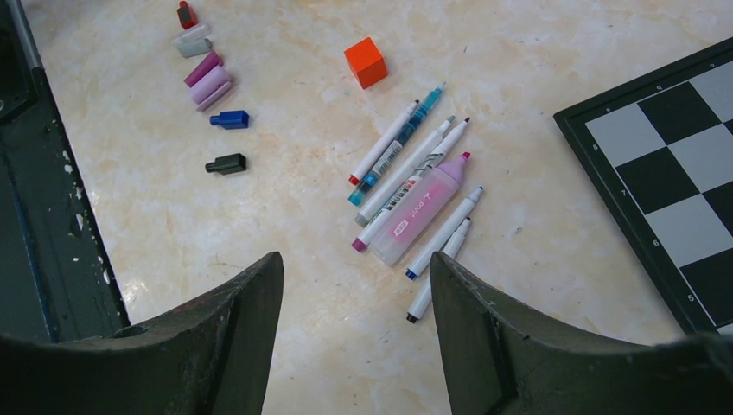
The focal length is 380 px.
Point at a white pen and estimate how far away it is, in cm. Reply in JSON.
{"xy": [418, 265], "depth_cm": 26.6}
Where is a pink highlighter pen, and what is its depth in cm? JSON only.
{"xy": [426, 199], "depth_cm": 27.1}
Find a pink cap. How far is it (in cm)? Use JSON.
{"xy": [212, 60], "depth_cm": 35.2}
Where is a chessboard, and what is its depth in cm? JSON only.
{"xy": [647, 133], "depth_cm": 24.5}
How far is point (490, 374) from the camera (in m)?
0.080
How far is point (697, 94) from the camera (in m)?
0.245
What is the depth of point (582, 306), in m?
0.246
